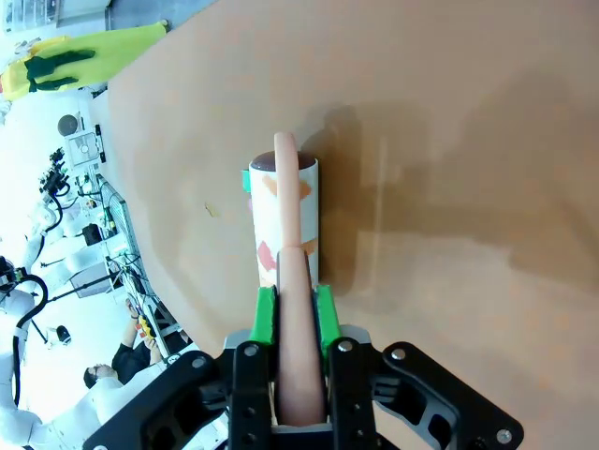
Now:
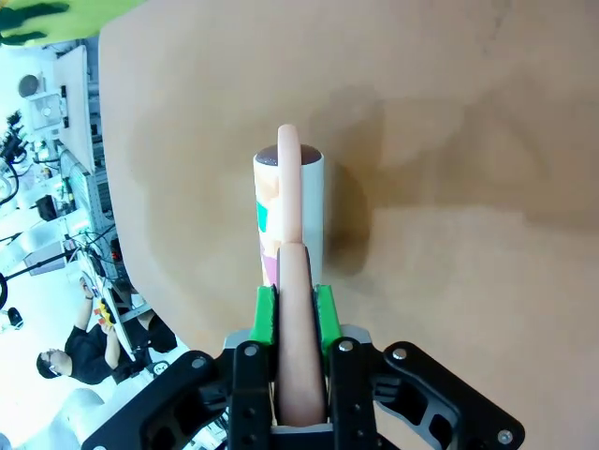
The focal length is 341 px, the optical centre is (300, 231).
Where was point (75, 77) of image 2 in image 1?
[105, 116]
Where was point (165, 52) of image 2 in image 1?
[141, 101]
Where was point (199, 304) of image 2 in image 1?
[184, 290]
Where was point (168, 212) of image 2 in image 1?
[159, 220]
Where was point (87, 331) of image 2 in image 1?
[133, 348]
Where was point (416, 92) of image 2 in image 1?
[228, 111]
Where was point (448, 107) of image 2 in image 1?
[240, 116]
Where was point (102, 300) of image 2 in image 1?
[143, 316]
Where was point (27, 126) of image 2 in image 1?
[68, 162]
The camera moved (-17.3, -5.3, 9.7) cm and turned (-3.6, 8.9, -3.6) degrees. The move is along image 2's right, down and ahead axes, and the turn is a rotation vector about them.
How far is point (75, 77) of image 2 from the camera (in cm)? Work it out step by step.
In image 1: (105, 116)
Lens distortion: too large to triangulate
Depth ~ 133.1 cm
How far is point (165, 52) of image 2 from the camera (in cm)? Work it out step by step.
In image 1: (141, 101)
Lens distortion: too large to triangulate
Depth ~ 37.4 cm
